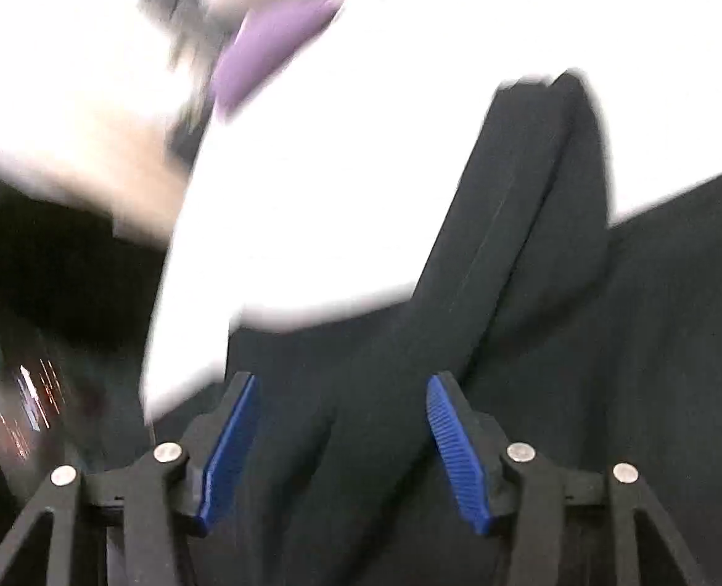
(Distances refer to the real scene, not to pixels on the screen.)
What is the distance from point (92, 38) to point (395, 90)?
2.088m

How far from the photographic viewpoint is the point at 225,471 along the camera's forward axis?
7.9cm

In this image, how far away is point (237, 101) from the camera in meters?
0.824

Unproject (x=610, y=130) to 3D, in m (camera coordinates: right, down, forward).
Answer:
(0.176, -0.111, 0.206)

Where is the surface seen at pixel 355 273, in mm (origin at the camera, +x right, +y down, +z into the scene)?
(-4, -16, 305)

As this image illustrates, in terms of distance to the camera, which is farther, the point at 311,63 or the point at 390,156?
the point at 311,63

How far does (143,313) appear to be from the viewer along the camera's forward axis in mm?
1106

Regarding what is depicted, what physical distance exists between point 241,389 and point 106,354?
1.222 meters

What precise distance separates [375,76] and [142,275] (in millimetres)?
1044

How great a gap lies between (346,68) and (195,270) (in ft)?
1.276

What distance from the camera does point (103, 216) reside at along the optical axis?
1087 millimetres

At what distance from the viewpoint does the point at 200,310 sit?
18.10 inches

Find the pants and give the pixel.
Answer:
(526, 317)

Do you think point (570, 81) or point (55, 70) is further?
point (55, 70)

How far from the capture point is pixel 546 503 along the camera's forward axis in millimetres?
63

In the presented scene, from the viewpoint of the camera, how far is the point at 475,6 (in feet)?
1.247

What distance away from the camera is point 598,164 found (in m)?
0.206
